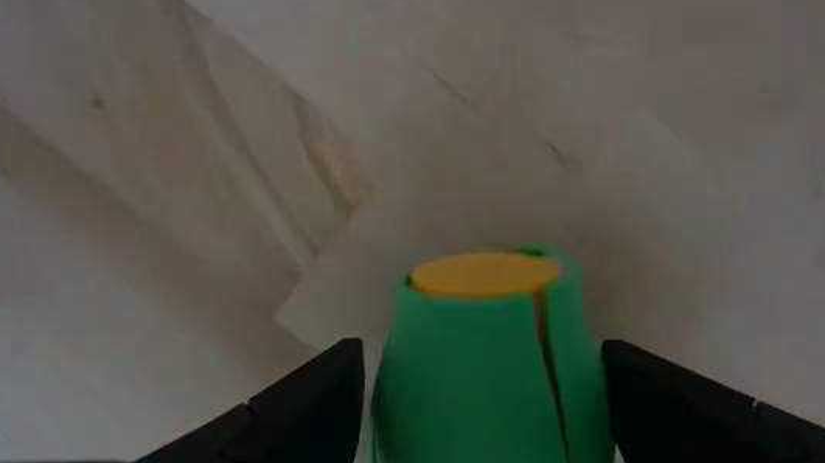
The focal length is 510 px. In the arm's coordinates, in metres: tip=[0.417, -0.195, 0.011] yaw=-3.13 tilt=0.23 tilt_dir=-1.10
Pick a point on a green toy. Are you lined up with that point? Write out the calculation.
Green toy: at (488, 400)
Where the gripper would land: (483, 366)
Offset right in the picture ~ 0.001 m
Offset up in the picture ~ 0.000 m
Picture right, in the arm's axes = (cos(yaw), sin(yaw)) = (cos(-3.13), sin(-3.13)) = (-1.000, -0.012)
Picture up, in the arm's axes = (-sin(yaw), cos(yaw)) = (0.012, -1.000)
Move = offset right * picture right + offset up * picture up = 0.001 * (-1.000, -0.012) + 0.000 * (0.012, -1.000) = (-0.001, 0.000) m
Target = tip + move = (0.417, -0.195) + (-0.001, 0.000) = (0.416, -0.195) m
Distance to move = sqrt((-0.001)**2 + 0.000**2) = 0.001 m
Lined up (within 0.02 m)? 0.001 < 0.02, so yes
